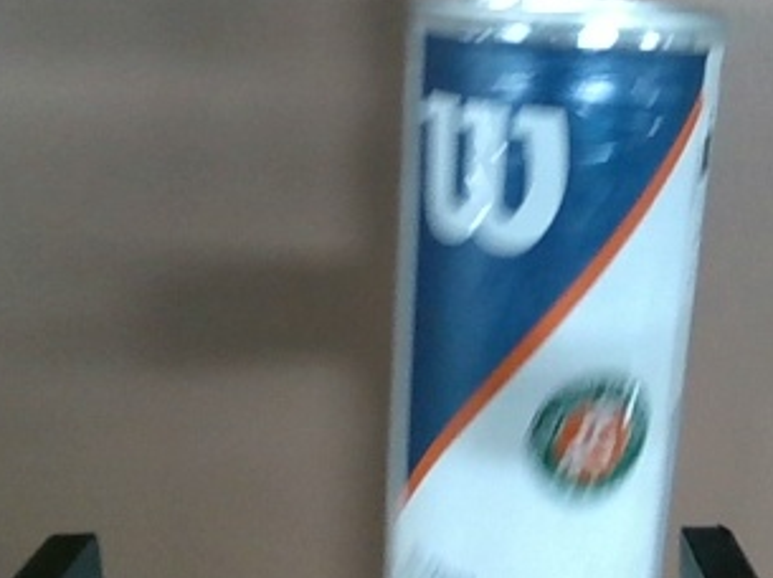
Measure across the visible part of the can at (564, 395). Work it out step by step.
Physical size ≈ 6.6 cm
Edge pixels: (394, 388), (678, 401)
Size in the image = √((678 - 394)² + (401 - 388)²) = 284 px
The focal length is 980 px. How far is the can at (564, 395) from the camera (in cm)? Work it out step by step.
Distance = focal length · physical size / size in the image = 980 · 6.6 / 284 = 22.8 cm
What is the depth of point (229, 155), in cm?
26.7
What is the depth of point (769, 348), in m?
0.284
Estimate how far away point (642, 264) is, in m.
0.206
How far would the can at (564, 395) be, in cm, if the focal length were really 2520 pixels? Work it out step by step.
Distance = focal length · physical size / size in the image = 2520 · 6.6 / 284 = 58.6 cm
